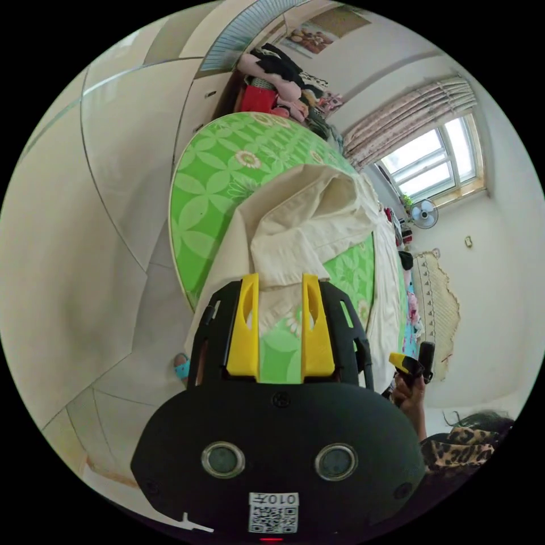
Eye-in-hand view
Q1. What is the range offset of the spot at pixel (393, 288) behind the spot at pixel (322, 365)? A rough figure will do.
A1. 54 centimeters

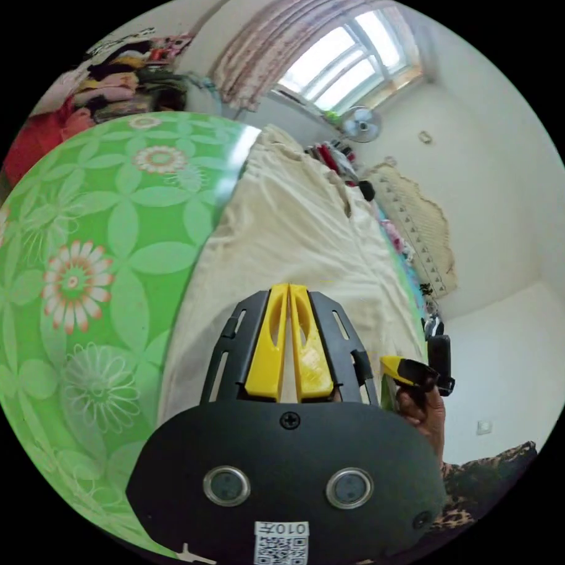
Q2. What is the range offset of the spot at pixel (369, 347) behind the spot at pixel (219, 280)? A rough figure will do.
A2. 8 centimeters

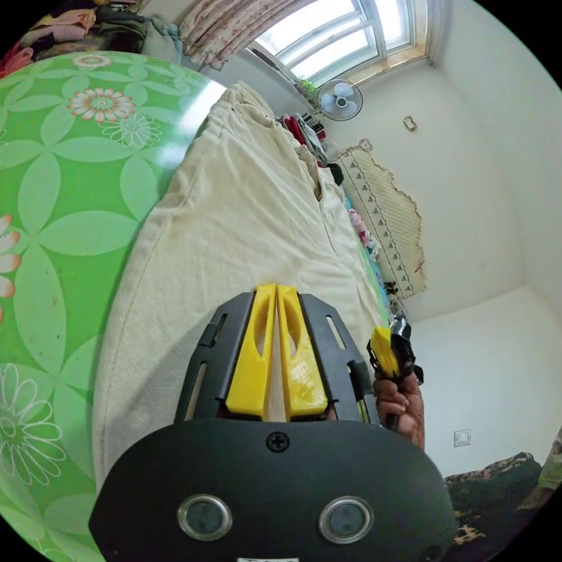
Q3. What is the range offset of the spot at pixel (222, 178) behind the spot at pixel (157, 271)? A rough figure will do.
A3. 8 centimeters

